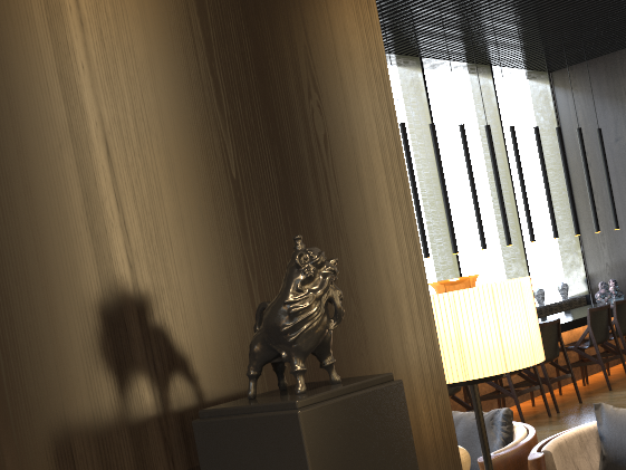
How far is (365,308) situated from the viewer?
1.97 m

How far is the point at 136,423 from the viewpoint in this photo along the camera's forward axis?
1544mm

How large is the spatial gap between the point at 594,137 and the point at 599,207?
0.95 m

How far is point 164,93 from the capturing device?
1.71 m

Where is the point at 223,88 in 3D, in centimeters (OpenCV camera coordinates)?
(-16, -26, 180)

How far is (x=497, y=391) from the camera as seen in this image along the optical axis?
8.74 meters

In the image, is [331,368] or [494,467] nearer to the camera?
[331,368]

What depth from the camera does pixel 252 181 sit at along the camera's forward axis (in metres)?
1.81

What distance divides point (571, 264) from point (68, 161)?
40.9 feet

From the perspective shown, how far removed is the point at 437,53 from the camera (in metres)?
11.5

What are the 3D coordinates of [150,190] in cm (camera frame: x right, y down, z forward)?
(-26, -7, 165)

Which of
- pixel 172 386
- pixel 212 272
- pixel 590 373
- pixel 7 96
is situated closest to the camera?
pixel 7 96

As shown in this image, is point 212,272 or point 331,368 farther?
point 212,272

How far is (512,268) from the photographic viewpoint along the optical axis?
41.2 ft

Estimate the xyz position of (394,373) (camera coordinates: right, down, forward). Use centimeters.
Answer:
(17, 28, 200)

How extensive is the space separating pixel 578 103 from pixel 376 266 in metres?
12.1

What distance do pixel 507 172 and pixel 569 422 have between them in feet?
16.9

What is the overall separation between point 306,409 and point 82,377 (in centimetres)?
34

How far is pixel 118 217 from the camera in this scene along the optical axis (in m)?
1.59

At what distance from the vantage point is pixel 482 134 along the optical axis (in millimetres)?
12303

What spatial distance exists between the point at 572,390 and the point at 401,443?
879 centimetres

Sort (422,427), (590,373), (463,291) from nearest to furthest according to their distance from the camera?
(422,427) < (463,291) < (590,373)

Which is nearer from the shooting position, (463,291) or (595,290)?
(463,291)
